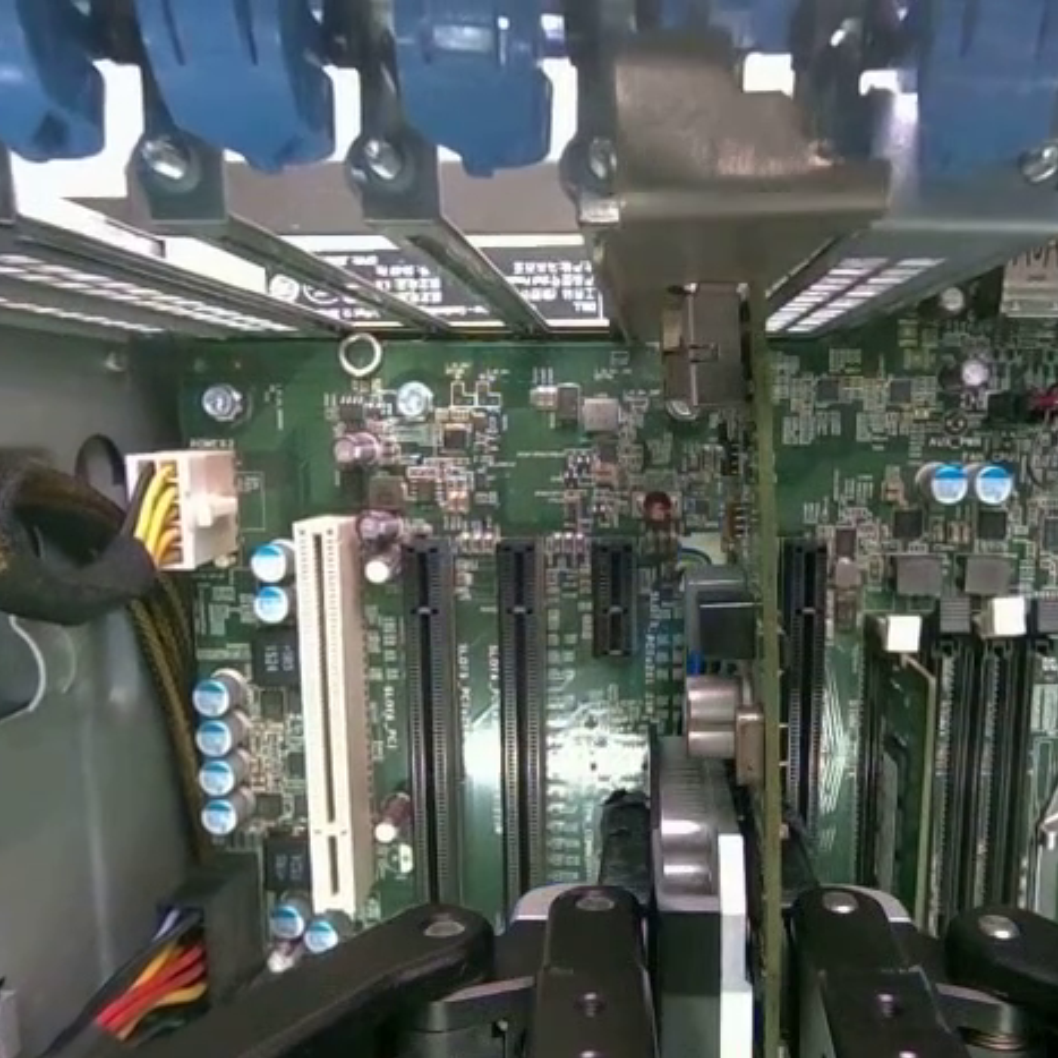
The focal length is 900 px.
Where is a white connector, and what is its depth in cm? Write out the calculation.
Pixel: (205, 508)
Opposite edges: (179, 452), (187, 570)
Span in the image = √((187 − 179)² + (570 − 452)²) = 118 px
Physical span ≈ 2.3 cm
Distance from the camera = focal length × physical span ÷ span in the image = 900 × 2.3 ÷ 118 = 17.5 cm
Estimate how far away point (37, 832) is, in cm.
16.0
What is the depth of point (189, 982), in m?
0.181
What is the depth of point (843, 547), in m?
0.196
